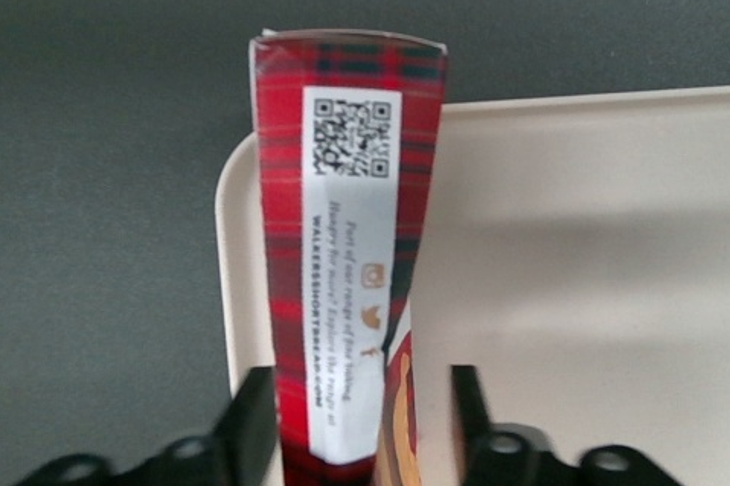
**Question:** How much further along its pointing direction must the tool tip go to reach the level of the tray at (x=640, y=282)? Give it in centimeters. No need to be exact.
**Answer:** ~8 cm

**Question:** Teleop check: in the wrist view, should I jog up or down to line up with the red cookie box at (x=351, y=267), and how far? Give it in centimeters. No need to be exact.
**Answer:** 5 cm up

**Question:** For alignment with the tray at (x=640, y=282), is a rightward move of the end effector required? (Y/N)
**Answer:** Y

